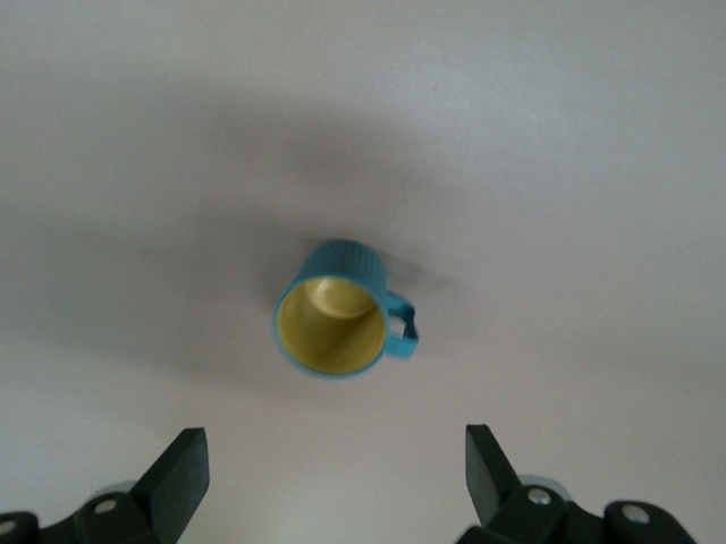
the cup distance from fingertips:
24 cm
